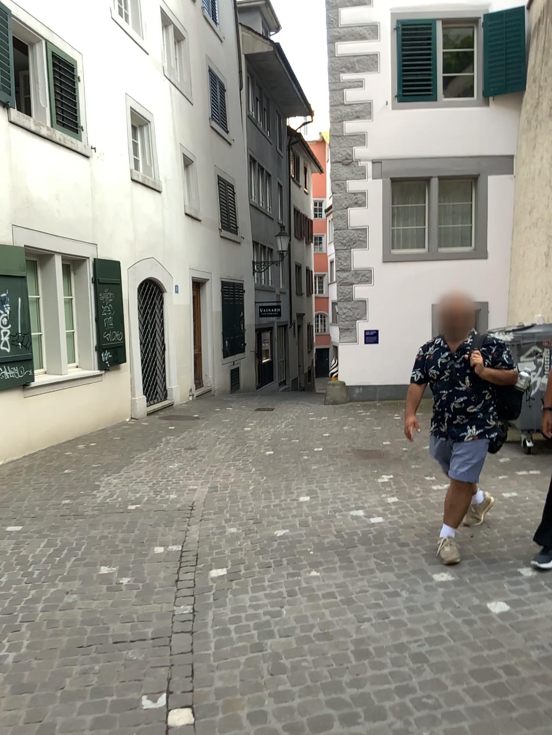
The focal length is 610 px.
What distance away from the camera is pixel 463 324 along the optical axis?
370 cm

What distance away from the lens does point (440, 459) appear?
149 inches

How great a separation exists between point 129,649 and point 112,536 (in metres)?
1.70

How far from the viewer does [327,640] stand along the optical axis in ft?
9.30

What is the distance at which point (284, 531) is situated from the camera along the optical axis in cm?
442

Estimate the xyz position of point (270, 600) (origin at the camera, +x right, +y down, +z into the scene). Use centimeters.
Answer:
(-2, 131, 333)

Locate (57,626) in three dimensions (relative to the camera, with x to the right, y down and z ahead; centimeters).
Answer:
(-112, 137, 315)

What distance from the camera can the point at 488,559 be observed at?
360 centimetres

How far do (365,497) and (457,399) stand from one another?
155 centimetres

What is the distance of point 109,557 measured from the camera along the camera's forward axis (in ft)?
13.5

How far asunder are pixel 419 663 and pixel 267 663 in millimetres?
653

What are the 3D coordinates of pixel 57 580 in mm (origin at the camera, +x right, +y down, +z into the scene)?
(-1333, 1354, 3752)

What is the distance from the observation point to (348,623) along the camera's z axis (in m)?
2.98

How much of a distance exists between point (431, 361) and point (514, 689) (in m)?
1.96

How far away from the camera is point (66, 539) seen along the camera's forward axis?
176 inches

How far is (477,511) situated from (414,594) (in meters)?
1.22

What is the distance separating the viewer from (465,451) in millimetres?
3742
